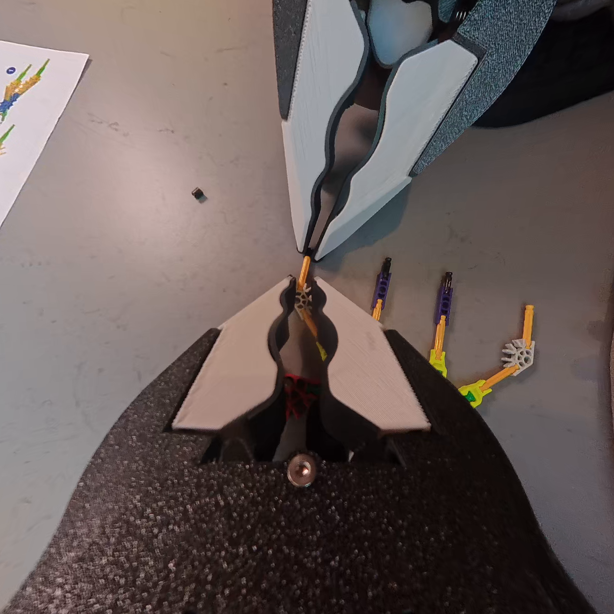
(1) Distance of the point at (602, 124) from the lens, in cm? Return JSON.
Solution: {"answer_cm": 17.8}
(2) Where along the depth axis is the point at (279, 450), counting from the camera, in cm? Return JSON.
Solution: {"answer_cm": 13.6}
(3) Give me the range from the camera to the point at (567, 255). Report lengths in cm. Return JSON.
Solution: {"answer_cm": 15.8}
